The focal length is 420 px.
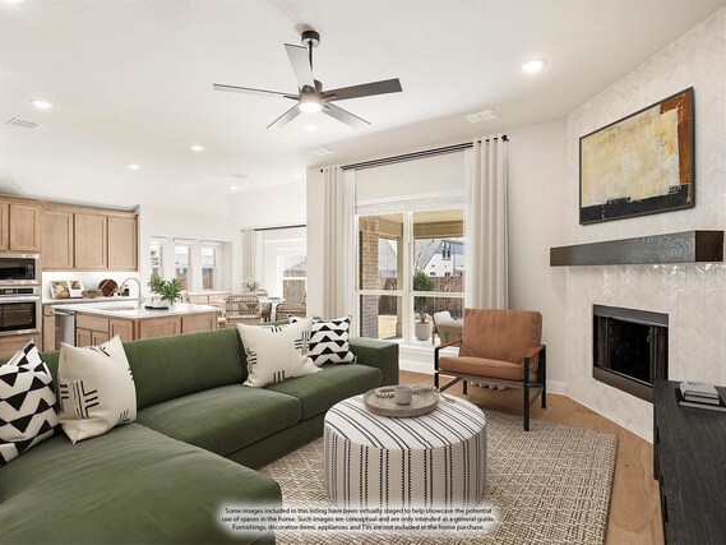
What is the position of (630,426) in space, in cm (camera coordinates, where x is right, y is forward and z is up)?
(204, 324, -117)

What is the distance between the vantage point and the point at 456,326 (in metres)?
4.69

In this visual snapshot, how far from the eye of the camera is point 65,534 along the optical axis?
47.4 inches

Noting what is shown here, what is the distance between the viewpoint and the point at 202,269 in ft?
28.6

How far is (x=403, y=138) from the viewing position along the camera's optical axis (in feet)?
15.6

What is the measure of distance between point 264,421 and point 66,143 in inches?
175

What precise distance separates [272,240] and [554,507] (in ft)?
25.0

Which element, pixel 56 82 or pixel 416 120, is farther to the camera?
pixel 416 120

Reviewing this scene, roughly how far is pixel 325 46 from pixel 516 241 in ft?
8.88

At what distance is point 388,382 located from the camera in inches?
146

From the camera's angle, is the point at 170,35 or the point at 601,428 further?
the point at 601,428

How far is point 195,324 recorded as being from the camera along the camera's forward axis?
16.4 ft

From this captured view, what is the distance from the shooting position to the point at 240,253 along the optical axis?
9.10m

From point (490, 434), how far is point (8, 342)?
6140 millimetres

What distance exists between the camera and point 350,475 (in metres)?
2.02

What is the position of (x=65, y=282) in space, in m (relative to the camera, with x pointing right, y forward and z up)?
(-4.76, 6.72, -0.16)

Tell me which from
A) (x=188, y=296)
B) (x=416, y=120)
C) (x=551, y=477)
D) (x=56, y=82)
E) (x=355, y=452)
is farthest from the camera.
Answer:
(x=188, y=296)

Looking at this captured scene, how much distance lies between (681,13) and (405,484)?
10.1 ft

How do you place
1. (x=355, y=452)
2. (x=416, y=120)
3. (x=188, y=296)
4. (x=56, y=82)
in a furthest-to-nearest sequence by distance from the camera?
(x=188, y=296) > (x=416, y=120) > (x=56, y=82) > (x=355, y=452)

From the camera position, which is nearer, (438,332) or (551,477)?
(551,477)

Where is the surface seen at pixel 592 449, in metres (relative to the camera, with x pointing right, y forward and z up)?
(1.53, 2.84, -1.19)

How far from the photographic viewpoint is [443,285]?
5.12 meters

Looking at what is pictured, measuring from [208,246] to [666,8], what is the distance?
815cm
